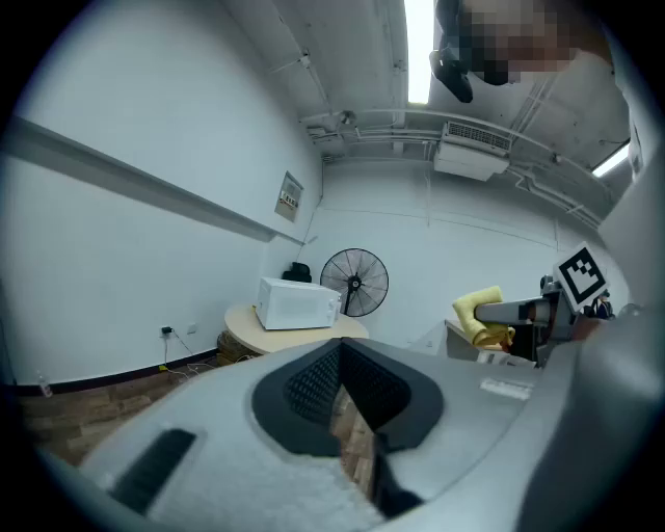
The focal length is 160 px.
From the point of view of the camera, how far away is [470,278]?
1847 mm

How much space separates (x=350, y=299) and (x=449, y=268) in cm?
147.4

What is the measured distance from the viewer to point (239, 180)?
1.209 metres

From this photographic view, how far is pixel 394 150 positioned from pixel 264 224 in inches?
91.09

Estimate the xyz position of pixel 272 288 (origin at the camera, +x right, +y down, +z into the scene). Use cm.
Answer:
(-33.7, 12.7, 79.0)

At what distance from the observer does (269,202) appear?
1626 mm

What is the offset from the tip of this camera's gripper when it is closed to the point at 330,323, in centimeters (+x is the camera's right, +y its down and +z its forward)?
(-4.8, 35.6, 93.4)

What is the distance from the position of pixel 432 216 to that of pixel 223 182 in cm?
257.6

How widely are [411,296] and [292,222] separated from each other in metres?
1.969

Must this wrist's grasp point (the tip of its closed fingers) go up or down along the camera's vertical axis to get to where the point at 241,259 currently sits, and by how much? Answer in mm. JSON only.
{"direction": "up", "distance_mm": 110}

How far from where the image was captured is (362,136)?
1.897 metres

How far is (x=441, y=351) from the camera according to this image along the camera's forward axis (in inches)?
73.36

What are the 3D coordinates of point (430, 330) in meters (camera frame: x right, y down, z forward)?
(1.338, 0.952, 1.953)

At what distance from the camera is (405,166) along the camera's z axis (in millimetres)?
2217

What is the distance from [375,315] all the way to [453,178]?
2.499 meters

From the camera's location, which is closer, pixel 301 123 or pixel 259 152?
pixel 259 152

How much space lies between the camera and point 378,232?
2.275m

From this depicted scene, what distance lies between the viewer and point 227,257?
1.411 metres

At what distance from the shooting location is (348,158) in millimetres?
2362

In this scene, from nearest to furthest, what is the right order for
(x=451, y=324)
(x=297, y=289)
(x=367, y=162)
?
(x=297, y=289) < (x=451, y=324) < (x=367, y=162)

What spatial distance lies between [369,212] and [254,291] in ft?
6.518

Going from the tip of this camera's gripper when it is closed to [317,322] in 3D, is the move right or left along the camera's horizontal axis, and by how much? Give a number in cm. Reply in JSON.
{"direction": "left", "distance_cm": 13.3}

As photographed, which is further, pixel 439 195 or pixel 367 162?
pixel 367 162

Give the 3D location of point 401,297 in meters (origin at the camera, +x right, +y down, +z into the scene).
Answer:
(0.916, 0.472, 2.106)

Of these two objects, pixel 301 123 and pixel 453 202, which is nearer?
pixel 301 123

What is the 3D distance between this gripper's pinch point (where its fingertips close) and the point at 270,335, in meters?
0.821

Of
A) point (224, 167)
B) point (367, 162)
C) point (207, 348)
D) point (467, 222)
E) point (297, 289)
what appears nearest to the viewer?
point (297, 289)
